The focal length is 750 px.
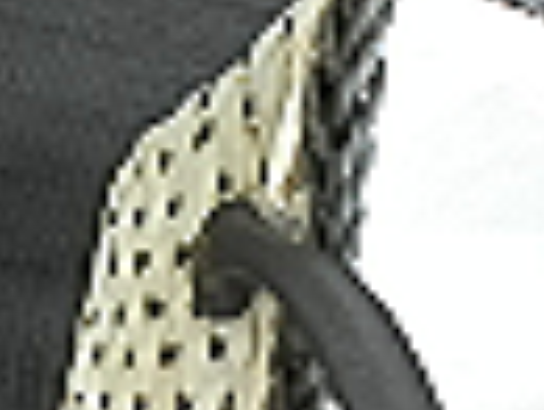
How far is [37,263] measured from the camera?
22.15 inches

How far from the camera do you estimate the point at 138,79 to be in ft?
2.099

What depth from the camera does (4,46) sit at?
0.584m

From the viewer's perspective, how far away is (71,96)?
1.985 ft

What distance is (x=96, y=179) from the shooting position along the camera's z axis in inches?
23.63

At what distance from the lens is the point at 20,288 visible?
0.552 meters

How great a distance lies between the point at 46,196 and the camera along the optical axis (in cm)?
57.7
